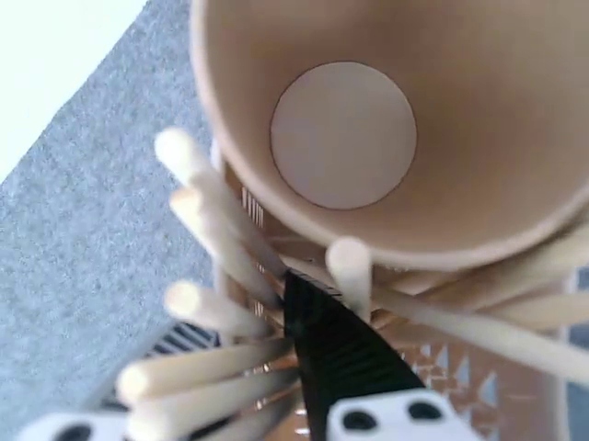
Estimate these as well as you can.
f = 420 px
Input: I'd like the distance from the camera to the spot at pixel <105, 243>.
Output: 0.248 m
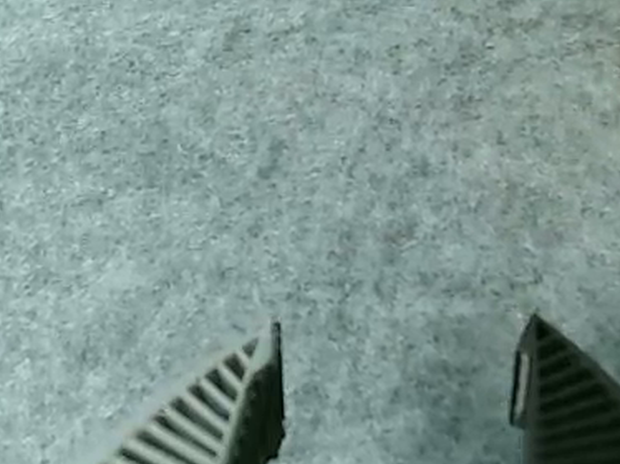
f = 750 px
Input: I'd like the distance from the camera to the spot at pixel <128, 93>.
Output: 0.187 m
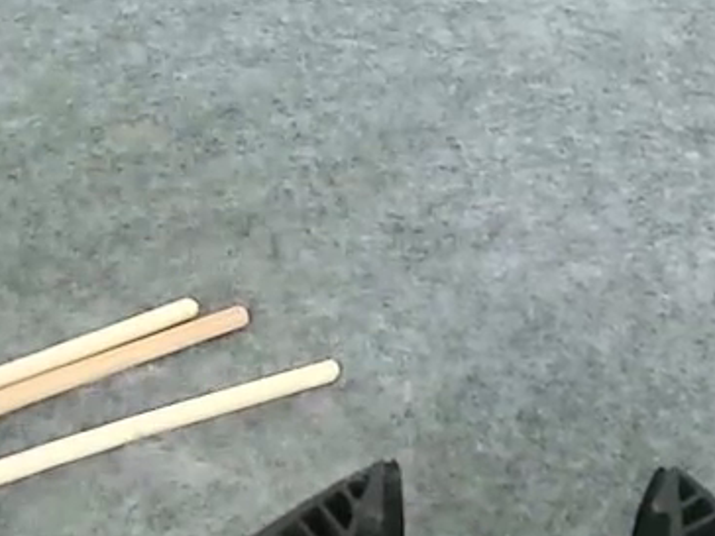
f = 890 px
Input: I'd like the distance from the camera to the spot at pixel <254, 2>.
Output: 0.287 m
